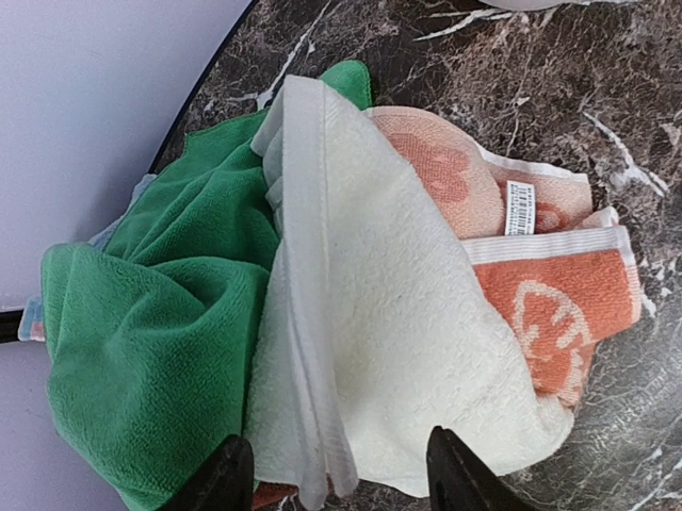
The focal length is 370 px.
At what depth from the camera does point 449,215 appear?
0.177m

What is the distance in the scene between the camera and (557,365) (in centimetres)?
15.1

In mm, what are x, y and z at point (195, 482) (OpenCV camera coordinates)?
(-29, 48, 64)

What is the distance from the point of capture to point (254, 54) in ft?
0.941

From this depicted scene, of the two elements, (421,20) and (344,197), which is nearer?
(344,197)

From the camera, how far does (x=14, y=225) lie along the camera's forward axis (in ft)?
0.951

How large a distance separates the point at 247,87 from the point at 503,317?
26.9 centimetres

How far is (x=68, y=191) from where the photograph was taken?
0.321 meters

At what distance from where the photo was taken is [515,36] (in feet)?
0.616

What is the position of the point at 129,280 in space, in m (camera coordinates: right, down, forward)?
(-0.085, 0.010, 0.138)

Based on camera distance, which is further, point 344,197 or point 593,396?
point 593,396

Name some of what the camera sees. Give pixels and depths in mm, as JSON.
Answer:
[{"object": "cream towel", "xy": [405, 351], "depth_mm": 145}]

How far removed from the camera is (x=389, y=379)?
0.144 m

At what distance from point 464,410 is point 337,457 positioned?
0.064m

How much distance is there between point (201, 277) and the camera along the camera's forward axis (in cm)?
14.6

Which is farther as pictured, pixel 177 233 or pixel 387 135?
pixel 387 135

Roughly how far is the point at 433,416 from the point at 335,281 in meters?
0.073

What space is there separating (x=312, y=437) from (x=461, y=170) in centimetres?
14.3
